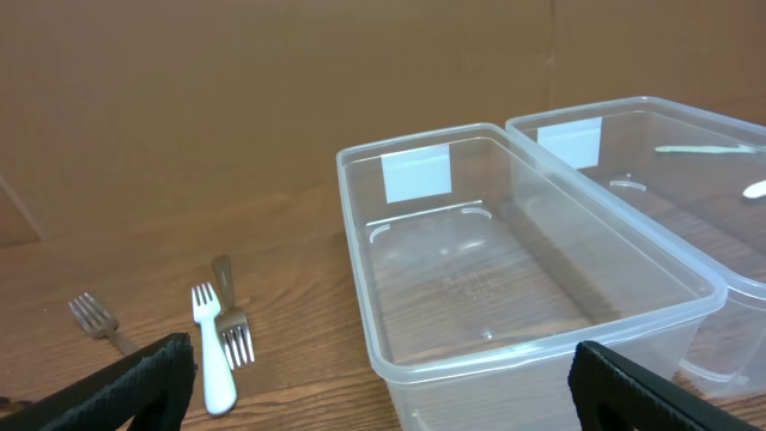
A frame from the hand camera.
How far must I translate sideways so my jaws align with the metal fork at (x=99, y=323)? From here, 282 mm to the left.
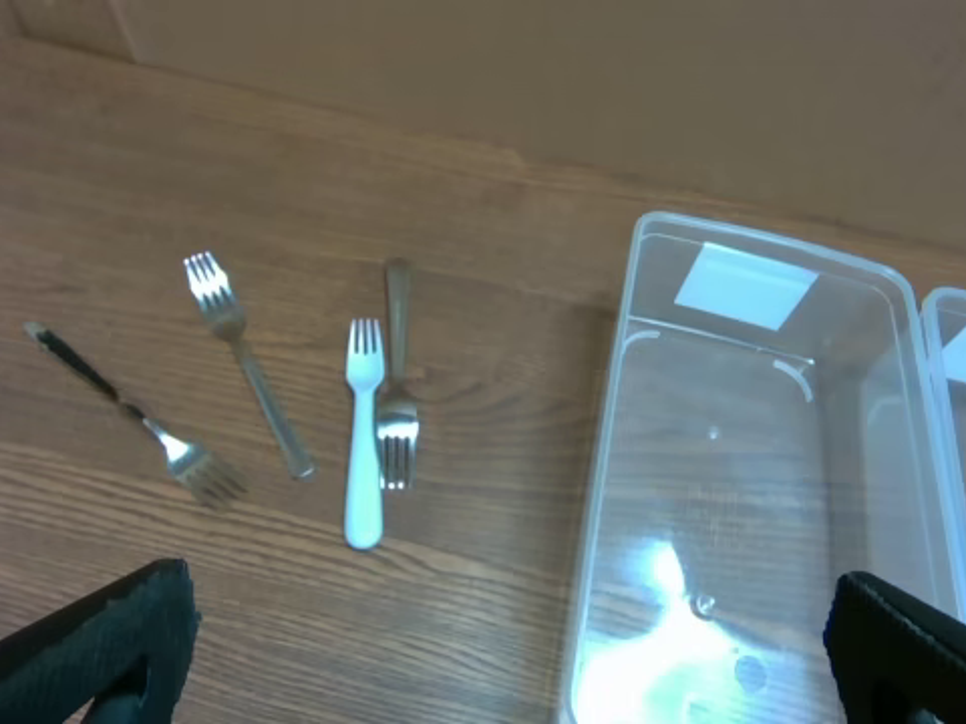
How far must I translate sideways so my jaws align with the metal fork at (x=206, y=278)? From here, 219 mm to the left.
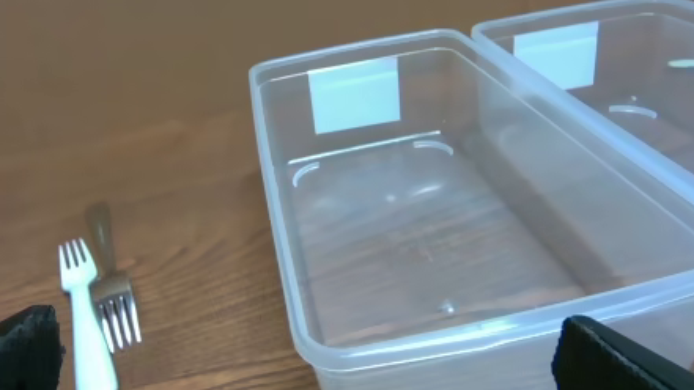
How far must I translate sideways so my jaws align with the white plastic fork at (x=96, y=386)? From here, 121 mm to the left.
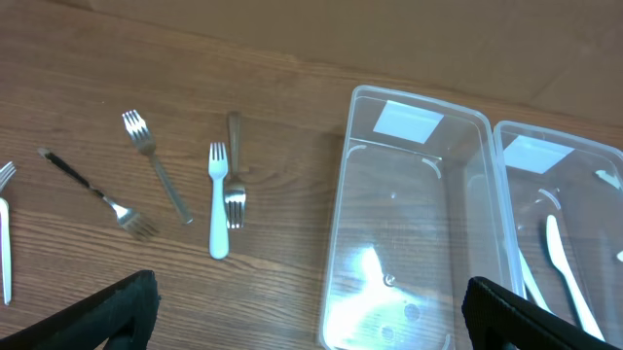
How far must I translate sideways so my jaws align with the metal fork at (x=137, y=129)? From here, 240 mm to the left.
